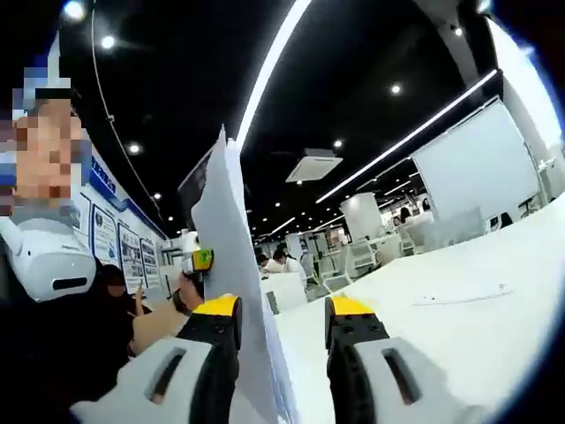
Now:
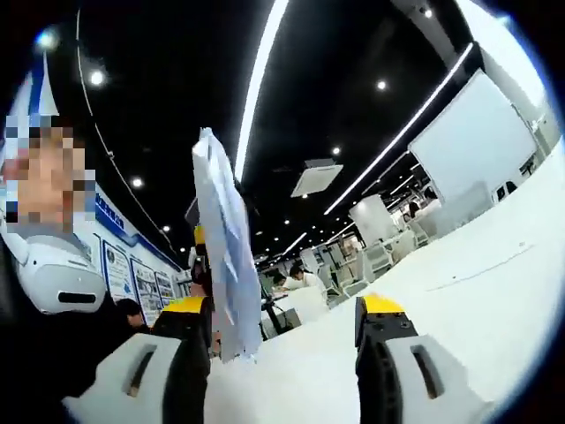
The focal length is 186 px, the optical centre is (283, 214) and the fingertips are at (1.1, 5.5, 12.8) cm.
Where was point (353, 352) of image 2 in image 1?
[324, 354]
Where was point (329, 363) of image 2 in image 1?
[303, 359]
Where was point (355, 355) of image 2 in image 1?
[326, 357]
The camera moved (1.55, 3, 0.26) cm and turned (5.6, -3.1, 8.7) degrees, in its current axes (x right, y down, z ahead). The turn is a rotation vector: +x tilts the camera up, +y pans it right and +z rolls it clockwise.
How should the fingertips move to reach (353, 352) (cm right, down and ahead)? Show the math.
In image 1: (324, 354)
Lens distortion: too large to triangulate
Estimated depth ≈ 25.6 cm
Right of the camera ≈ 13.1 cm
Down from the camera ≈ 25.7 cm
Offset = (right, down, depth) - fingertips = (13.1, 25.7, 25.6) - (1.1, 5.5, 12.8) = (12.0, 20.2, 12.8) cm
Between the fingers? no
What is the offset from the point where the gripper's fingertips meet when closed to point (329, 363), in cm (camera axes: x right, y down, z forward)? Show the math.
In image 1: (303, 359)
Lens distortion: too large to triangulate
Estimated depth ≈ 25.6 cm
Right of the camera ≈ 8.7 cm
Down from the camera ≈ 27.8 cm
Offset = (right, down, depth) - fingertips = (8.7, 27.8, 25.6) - (1.1, 5.5, 12.8) = (7.6, 22.3, 12.8) cm
Between the fingers? no
